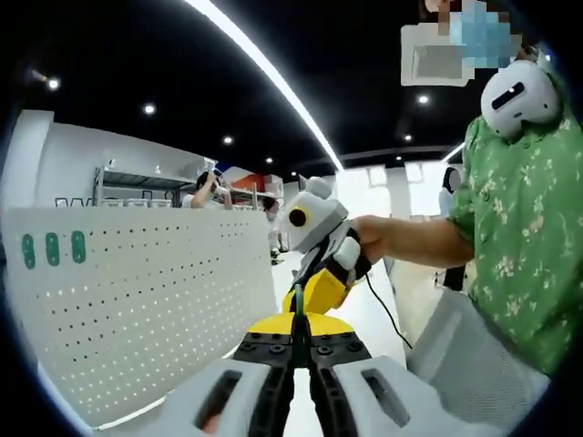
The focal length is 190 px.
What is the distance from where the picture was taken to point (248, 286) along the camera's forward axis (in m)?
0.510

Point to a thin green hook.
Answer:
[299,305]

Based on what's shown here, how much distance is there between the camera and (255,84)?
2.093 meters

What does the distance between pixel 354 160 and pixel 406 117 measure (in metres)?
2.313

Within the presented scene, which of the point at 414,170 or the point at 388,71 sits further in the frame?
the point at 414,170

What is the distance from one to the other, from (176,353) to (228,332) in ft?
0.536

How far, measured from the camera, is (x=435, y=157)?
4.396m

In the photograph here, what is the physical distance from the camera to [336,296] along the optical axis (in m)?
0.145

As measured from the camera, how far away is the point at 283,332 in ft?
0.267

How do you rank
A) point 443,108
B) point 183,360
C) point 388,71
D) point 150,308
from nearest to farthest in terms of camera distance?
point 150,308 → point 183,360 → point 388,71 → point 443,108

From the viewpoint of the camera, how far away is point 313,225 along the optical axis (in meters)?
0.231

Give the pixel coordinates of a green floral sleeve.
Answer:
[464, 208]

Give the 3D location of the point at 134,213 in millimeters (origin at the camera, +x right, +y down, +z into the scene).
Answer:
(-267, -15, 234)

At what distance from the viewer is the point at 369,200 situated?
5.298 m

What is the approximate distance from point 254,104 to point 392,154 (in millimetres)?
3931

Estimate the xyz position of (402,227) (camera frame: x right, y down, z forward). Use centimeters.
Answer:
(15.9, 0.7, 25.9)

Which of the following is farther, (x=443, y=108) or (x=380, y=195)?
(x=380, y=195)

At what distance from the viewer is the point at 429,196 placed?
15.034ft

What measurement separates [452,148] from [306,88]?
4.580 metres
